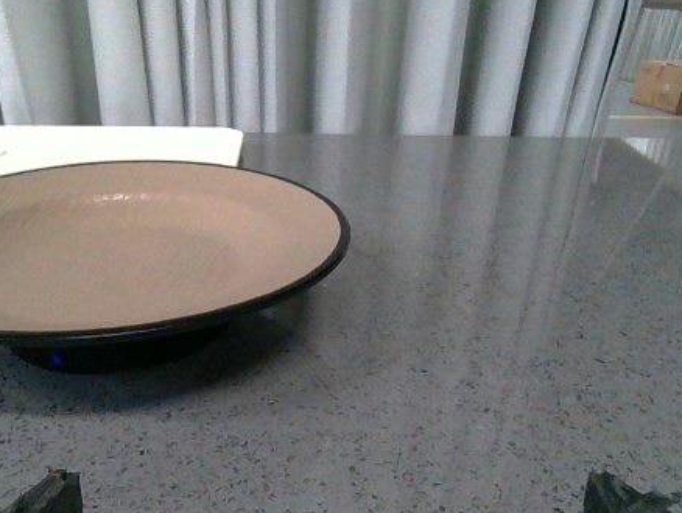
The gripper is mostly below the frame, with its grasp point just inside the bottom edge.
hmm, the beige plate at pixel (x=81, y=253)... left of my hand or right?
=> left
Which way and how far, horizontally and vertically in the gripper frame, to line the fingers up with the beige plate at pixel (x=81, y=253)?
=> Move the gripper 10.9 cm left and 5.3 cm down.
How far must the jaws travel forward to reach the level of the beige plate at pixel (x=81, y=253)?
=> It's 24.0 cm.
